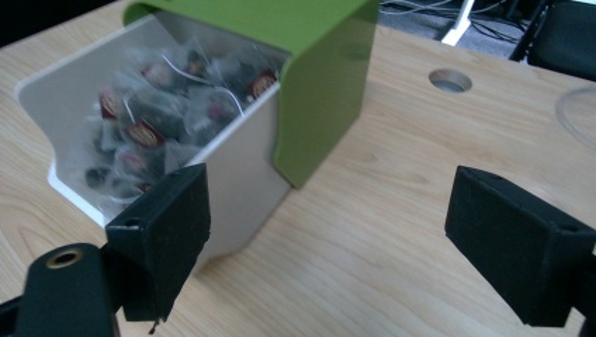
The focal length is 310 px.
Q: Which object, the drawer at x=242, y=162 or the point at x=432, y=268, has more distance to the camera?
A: point at x=432, y=268
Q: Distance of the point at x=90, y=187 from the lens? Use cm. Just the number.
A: 20.6
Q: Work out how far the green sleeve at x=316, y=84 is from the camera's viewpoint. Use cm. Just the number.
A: 20.3
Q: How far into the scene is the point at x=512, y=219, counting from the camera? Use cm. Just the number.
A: 7.0
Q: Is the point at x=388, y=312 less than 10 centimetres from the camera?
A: no
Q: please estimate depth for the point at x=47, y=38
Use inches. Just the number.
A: 17.7
